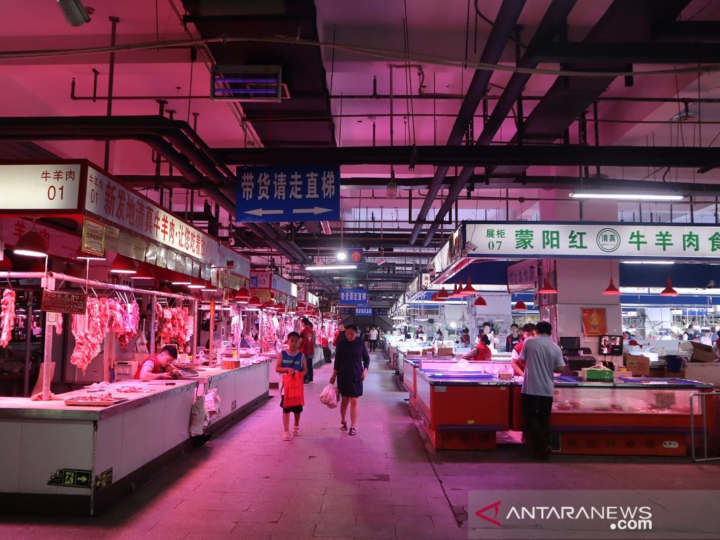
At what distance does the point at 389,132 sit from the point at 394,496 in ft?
24.0

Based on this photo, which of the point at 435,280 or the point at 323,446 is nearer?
the point at 323,446

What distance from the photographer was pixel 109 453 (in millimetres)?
5067

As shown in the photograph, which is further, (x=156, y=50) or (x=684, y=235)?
(x=684, y=235)

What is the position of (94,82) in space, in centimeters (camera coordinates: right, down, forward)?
(-420, -296, 796)

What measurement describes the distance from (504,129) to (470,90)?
16.5ft

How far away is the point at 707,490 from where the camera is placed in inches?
231

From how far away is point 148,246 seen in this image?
6.78m

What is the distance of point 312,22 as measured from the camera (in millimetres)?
5273

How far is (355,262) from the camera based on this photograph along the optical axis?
14189 millimetres

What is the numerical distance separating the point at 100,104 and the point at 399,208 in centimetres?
883

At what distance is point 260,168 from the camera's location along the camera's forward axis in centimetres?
717

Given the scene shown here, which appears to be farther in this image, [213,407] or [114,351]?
[114,351]

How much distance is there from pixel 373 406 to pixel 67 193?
8583 mm

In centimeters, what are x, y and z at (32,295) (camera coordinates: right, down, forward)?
(-669, 53, 1026)

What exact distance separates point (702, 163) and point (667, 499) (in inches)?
171

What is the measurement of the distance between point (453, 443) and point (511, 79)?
513 centimetres

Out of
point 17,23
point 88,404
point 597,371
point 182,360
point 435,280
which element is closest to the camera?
point 88,404

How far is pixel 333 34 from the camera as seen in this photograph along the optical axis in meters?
6.95

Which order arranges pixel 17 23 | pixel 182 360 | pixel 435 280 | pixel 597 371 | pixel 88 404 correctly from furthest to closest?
pixel 435 280 > pixel 182 360 > pixel 597 371 > pixel 17 23 > pixel 88 404

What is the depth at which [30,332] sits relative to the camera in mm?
10402

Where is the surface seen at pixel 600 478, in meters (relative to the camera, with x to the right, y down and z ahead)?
(2.93, 2.54, 6.33)

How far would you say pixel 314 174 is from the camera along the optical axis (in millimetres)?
7008
